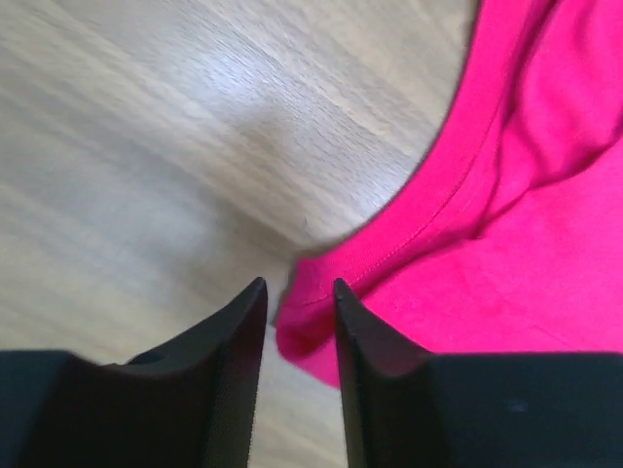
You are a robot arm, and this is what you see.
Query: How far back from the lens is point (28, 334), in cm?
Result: 16.1 centimetres
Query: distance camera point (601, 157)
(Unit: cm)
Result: 17.0 centimetres
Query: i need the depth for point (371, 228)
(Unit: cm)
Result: 17.3 centimetres
